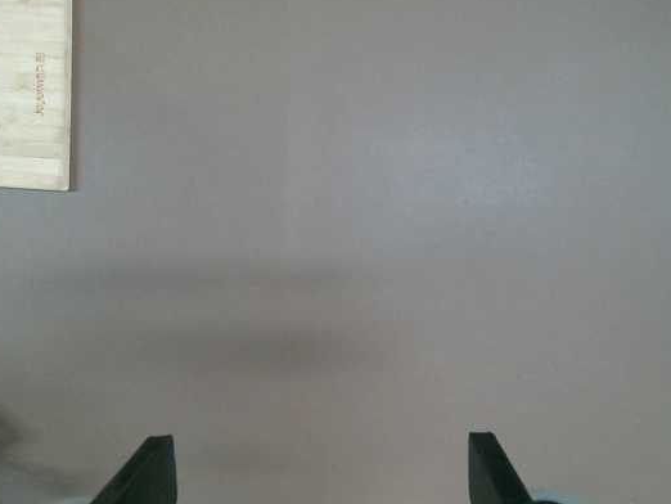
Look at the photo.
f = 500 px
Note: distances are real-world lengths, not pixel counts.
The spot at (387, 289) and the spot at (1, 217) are 18.8 inches apart.
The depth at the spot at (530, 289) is 22.6 inches.
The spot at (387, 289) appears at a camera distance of 23.1 inches.
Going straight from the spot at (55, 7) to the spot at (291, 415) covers 21.7 inches.
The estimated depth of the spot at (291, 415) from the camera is 23.9 inches.
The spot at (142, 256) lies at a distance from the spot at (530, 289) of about 18.3 inches.
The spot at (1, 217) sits 24.3 inches from the camera.
